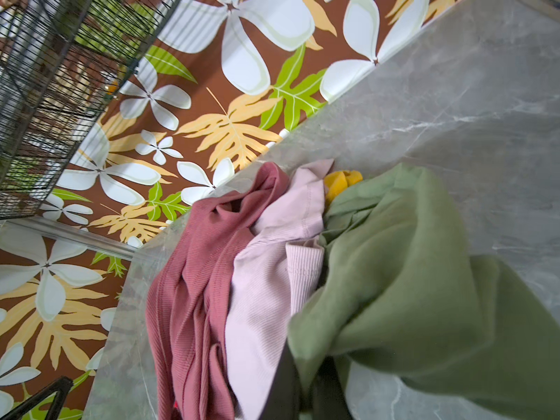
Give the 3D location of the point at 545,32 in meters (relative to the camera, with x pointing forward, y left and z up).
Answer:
(0.246, -0.310, 0.195)

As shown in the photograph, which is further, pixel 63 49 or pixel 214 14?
pixel 63 49

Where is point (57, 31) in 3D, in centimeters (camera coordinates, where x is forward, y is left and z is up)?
(39.7, 34.0, 25.9)

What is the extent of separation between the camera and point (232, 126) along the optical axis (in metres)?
0.552

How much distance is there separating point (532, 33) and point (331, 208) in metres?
0.315

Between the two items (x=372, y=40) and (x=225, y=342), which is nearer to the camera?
(x=225, y=342)

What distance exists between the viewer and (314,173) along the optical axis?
339mm

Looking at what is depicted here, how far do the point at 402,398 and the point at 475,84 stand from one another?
0.350m

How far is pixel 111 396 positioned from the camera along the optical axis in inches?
23.17

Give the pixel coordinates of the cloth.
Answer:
[420,291]

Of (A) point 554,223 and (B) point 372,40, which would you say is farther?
(B) point 372,40

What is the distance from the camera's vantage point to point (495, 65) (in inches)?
10.67

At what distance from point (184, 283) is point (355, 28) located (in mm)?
468

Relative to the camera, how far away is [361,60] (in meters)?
0.445

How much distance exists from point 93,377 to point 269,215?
83.3cm

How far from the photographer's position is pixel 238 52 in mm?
435

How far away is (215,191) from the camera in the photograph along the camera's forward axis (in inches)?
25.80

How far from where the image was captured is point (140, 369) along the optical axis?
0.546 m
